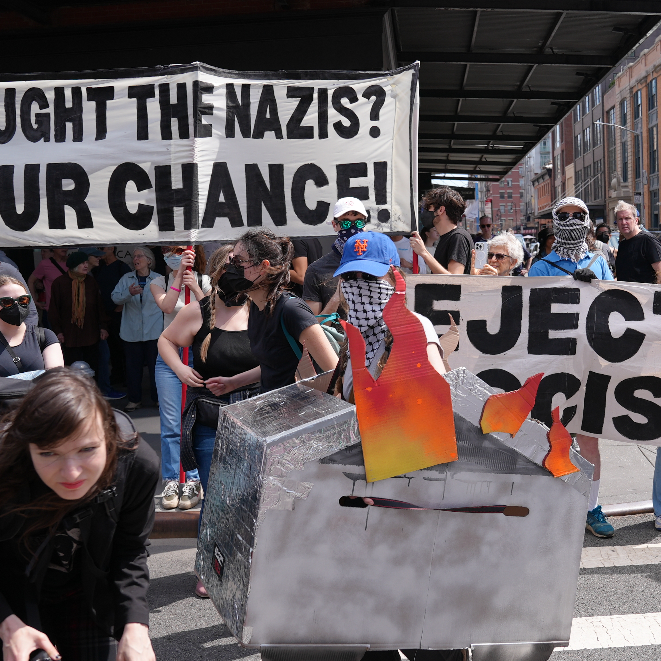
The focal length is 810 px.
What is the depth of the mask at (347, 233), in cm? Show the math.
Edge pixels: (342, 220), (342, 255)
Actual size ≈ 19.7 cm
Apparent size = 255 − 220 = 35 px
Depth = focal length × actual size / apparent size = 810 × 19.7 / 35 = 455.9 cm
